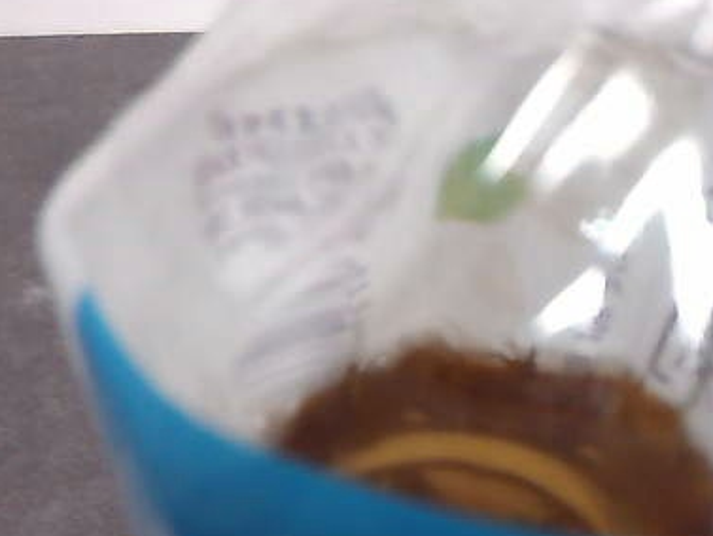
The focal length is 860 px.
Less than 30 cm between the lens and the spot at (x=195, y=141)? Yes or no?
No.
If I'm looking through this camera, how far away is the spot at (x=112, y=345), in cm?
32.8 cm.
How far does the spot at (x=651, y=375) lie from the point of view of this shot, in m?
0.292 m.
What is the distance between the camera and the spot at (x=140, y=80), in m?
0.507 m.
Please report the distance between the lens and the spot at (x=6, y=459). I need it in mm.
267 mm.
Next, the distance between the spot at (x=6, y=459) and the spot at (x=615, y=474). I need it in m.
0.183 m.
